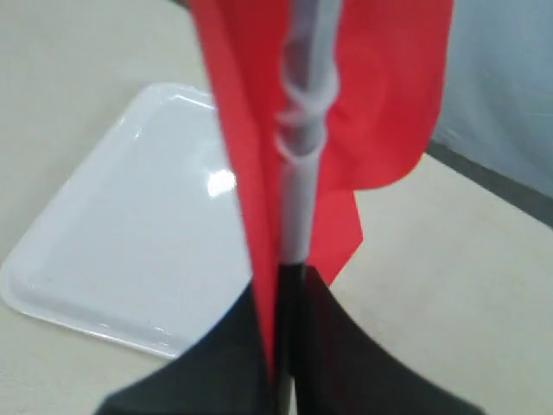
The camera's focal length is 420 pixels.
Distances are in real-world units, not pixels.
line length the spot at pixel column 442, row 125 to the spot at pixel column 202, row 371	104 cm
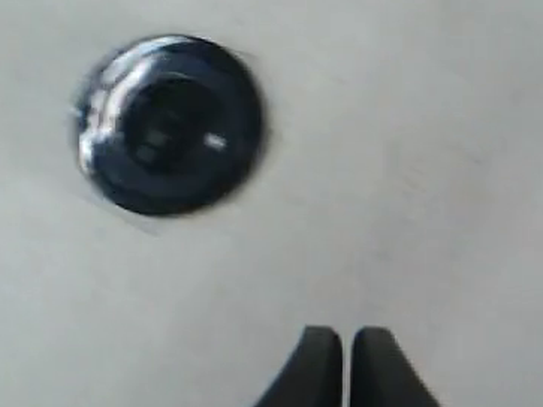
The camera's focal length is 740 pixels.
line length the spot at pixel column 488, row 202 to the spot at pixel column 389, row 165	4 cm
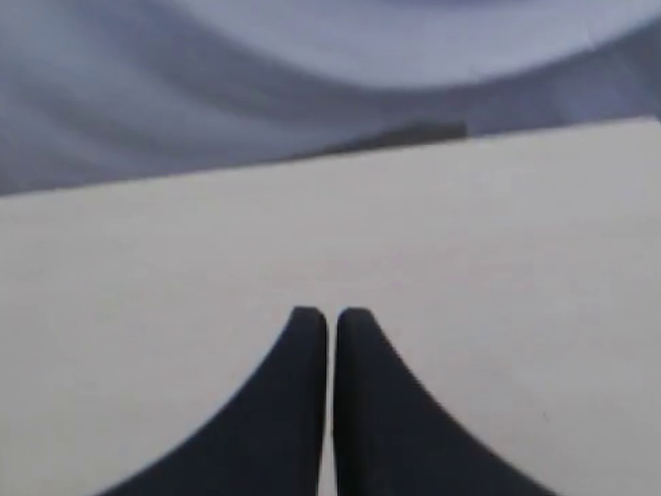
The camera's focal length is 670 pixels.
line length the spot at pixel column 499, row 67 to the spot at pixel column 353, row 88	28 cm
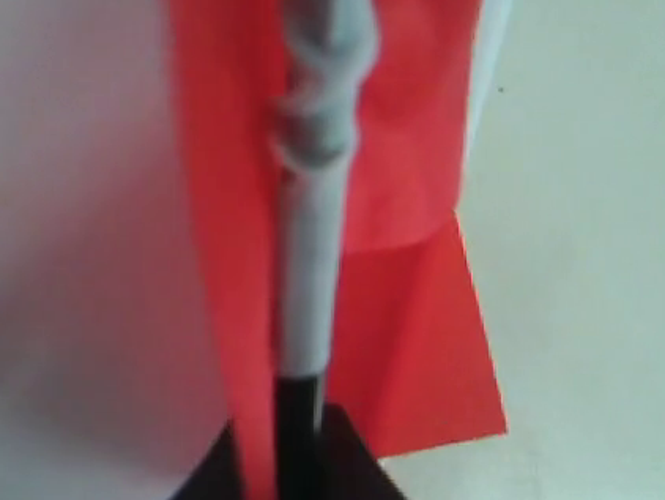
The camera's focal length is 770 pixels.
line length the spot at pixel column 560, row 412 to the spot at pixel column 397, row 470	6 cm
